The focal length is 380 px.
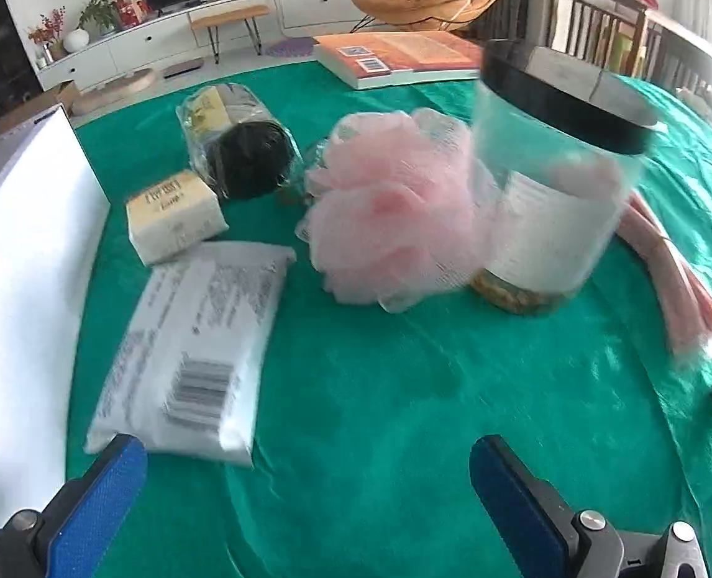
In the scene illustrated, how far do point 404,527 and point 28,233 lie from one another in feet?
0.760

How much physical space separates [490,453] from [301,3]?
9.115 feet

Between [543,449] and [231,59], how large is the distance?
255.3cm

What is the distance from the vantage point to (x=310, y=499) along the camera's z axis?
13.5 cm

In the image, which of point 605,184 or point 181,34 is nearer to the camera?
point 605,184

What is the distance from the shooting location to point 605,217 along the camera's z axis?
13.4 cm

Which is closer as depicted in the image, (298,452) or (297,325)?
(298,452)

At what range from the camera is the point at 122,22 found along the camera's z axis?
1.770 meters

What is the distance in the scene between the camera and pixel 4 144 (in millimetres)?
170

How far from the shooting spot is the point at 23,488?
0.099 metres

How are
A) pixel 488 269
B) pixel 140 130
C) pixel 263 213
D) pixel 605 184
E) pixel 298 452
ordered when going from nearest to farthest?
pixel 605 184 → pixel 298 452 → pixel 488 269 → pixel 263 213 → pixel 140 130

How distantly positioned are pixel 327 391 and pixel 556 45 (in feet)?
8.733

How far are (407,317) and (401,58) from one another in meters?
0.340

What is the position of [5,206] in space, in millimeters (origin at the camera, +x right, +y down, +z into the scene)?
(-169, -48, 127)

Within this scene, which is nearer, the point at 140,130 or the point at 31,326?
the point at 31,326

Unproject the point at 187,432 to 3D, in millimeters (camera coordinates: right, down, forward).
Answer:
(-64, 55, 129)

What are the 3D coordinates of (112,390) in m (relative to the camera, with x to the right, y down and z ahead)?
(-0.105, 0.043, 0.138)

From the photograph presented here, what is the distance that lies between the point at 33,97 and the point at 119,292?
10.284 ft

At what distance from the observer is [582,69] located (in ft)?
0.427

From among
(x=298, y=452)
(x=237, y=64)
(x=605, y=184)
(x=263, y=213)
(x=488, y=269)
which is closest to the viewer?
(x=605, y=184)

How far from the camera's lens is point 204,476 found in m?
0.138

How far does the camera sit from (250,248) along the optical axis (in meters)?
0.193

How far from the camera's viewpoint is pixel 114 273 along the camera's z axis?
0.697 ft
